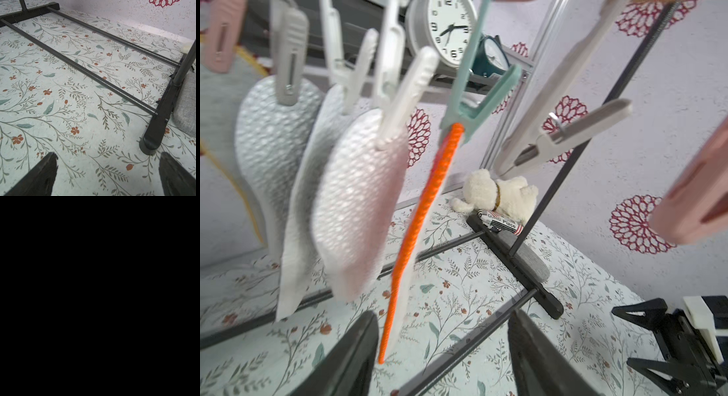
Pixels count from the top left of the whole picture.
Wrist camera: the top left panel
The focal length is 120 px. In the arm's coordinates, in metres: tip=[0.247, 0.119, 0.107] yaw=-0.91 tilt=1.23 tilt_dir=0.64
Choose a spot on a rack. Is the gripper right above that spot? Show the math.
Rack: at (158, 126)
Where the gripper would land: (102, 185)
Error right in the picture ≈ 0.088 m
Error up in the picture ≈ 0.073 m
Picture right, in the arm's axes = (cos(yaw), sin(yaw)) = (cos(-0.91), sin(-0.91)) = (0.614, -0.790)
Picture up, in the arm's axes = (-sin(yaw), cos(yaw)) = (0.790, 0.614)
Move = error right · picture right + error up · picture up = 0.088 · (0.614, -0.790) + 0.073 · (0.790, 0.614) = (0.112, -0.025) m
New position = tip + move = (0.247, 0.119) + (0.112, -0.025) = (0.359, 0.094) m
Length of the move = √(0.112² + (-0.025)²) = 0.115 m
Lined up (within 0.02 m)? 0.115 ≥ 0.02, so no
